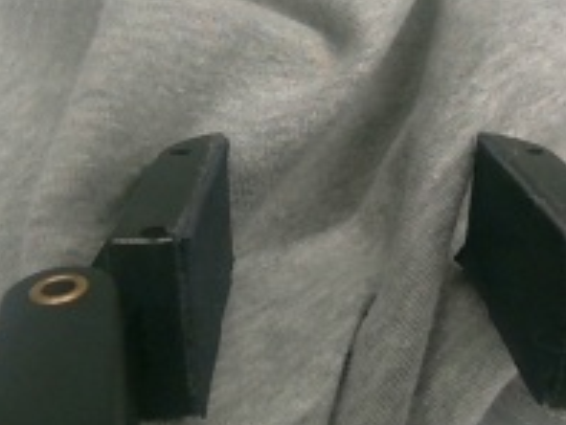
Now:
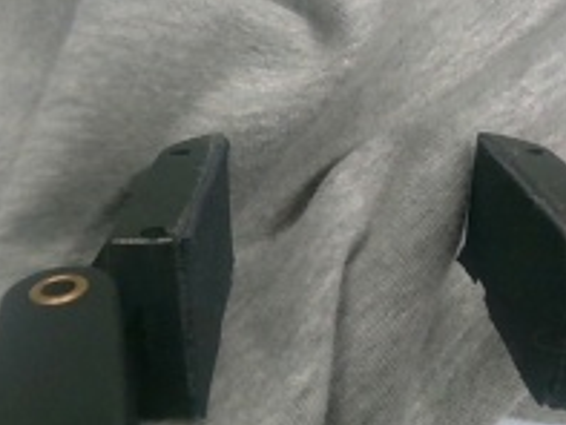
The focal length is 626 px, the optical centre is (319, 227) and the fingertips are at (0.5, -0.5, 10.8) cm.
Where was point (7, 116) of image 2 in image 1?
[40, 124]
